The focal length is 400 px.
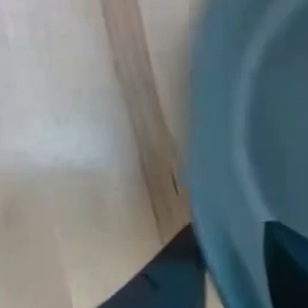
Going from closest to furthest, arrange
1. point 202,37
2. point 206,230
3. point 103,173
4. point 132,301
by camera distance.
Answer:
point 132,301
point 206,230
point 202,37
point 103,173

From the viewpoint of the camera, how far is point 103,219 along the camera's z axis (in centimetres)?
14.2

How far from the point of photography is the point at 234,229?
111 mm

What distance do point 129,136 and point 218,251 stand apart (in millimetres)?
62

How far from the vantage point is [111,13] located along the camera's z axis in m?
0.139

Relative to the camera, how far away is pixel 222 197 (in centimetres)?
11.3

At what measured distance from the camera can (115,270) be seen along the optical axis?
14.3cm

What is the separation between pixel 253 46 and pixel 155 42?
34mm

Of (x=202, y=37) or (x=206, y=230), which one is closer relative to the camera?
(x=206, y=230)

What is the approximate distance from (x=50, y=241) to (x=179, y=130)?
0.194 ft

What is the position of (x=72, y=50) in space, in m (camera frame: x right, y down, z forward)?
(-0.027, -0.035, 0.140)

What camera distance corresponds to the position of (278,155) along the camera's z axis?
13.0 cm

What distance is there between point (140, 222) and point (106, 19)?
0.070 m

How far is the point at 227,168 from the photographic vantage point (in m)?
0.123

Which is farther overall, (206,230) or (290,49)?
(290,49)

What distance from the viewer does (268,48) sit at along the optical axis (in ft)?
0.421

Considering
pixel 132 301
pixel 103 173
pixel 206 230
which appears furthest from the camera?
pixel 103 173

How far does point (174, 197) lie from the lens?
0.141m

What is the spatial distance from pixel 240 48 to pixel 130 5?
41 mm

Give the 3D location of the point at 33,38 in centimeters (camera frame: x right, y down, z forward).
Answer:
(-3.9, -3.8, 14.0)

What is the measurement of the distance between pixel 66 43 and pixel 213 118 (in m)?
0.056

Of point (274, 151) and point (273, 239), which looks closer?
point (273, 239)

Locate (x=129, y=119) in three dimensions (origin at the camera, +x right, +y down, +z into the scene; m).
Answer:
(-0.008, -0.012, 0.140)
